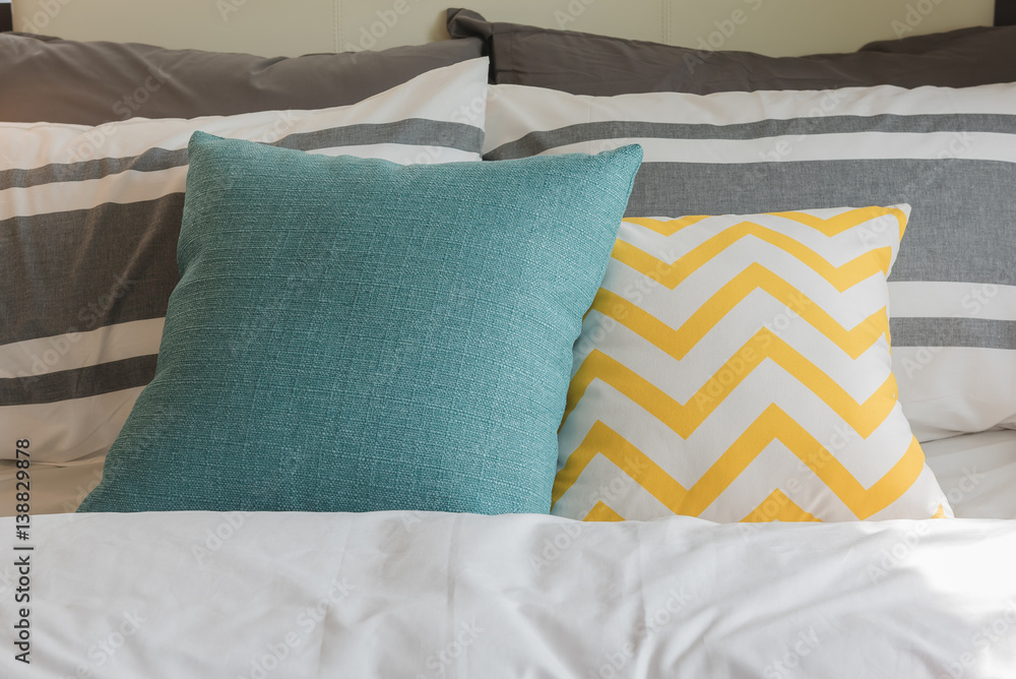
The real-world width of the yellow chevron pillow seen at (745, 376) is close to 0.332 meters.
The distance from the camera to the yellow chevron pillow seen at (745, 376) is 0.973 meters.
